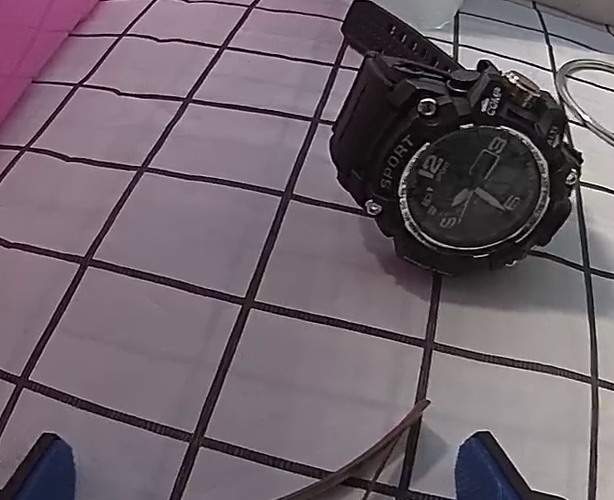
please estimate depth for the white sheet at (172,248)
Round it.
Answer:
6 in.
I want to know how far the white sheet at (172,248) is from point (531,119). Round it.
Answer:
4 in.
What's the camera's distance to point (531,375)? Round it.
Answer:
5 in.
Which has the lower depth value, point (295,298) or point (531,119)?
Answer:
Point (531,119).
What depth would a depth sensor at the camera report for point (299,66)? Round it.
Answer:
8 in.
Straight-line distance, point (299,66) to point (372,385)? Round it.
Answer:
5 in.
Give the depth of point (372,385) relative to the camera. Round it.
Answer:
5 in.
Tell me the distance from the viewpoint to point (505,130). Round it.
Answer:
5 in.
